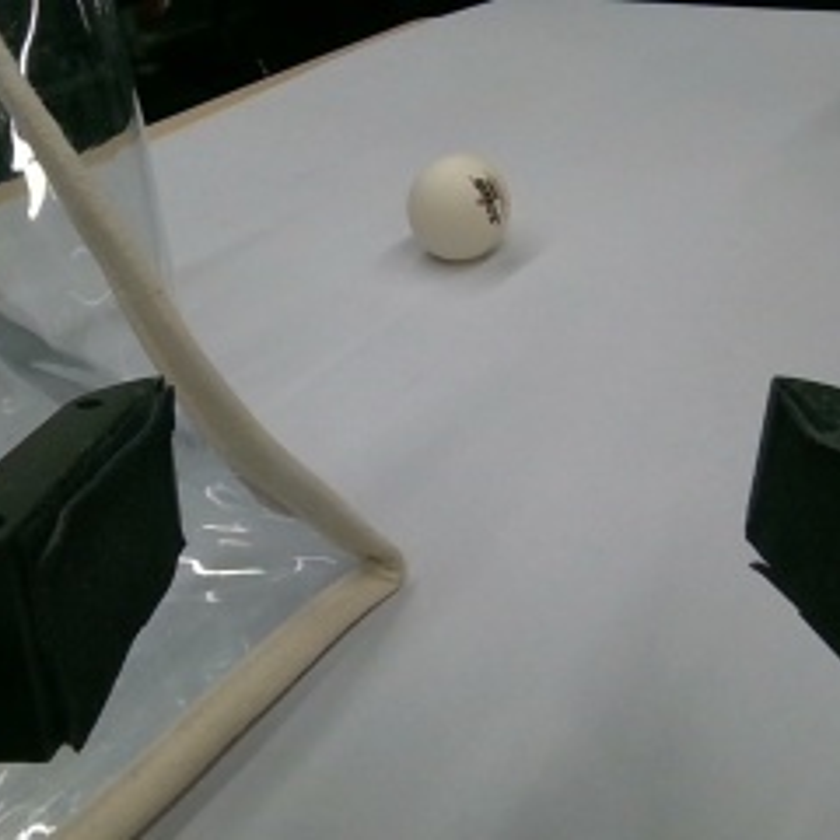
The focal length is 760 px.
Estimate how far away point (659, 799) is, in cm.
14.0
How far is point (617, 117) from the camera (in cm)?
41.3
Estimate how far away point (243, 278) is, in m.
0.31
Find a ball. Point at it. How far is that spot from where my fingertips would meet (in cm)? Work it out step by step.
Where the fingertips would meet: pixel (481, 434), depth ≈ 11.2 cm
Ball: pixel (460, 208), depth ≈ 28.4 cm
Forward = object depth − fingertip depth = 28.4 − 11.2 = 17.2 cm
Right of the fingertips ≈ 0.8 cm
Down from the fingertips ≈ -8.1 cm
Total distance = √(forward² + right² + down²) = √(17.2² + 0.8² + (-8.1)²) = 19.0 cm
